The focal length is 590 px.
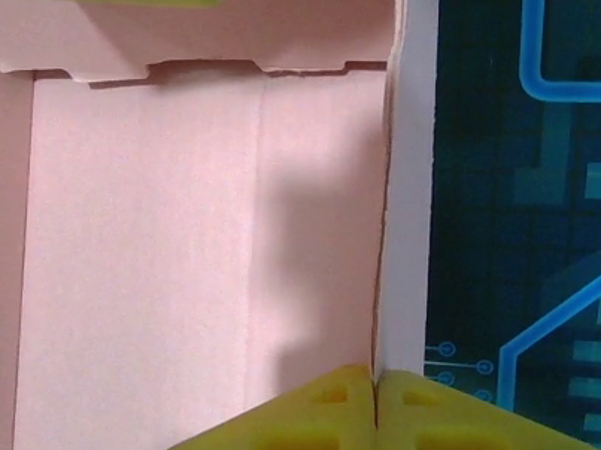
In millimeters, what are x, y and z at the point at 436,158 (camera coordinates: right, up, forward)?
(125, 61, 527)

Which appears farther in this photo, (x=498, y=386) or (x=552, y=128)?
(x=498, y=386)

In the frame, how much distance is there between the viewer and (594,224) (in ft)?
1.661

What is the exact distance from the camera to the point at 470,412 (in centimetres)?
7.4

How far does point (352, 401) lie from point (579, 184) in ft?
1.593

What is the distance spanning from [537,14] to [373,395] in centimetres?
46.0

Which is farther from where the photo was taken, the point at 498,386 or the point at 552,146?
the point at 498,386

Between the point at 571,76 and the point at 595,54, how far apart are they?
26 millimetres

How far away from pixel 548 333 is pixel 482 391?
99 mm

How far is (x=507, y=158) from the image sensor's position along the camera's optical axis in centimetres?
50.7

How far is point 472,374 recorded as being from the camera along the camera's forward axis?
0.606 metres

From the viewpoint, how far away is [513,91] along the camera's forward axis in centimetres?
48.3

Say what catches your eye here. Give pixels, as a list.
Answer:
- wall [406, 115]

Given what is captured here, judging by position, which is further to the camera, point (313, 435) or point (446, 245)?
point (446, 245)

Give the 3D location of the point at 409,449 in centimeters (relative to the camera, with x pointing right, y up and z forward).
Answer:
(1.3, -2.6, 6.9)

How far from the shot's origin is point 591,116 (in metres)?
0.472

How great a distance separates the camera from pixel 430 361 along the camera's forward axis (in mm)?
614

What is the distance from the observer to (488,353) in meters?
0.591
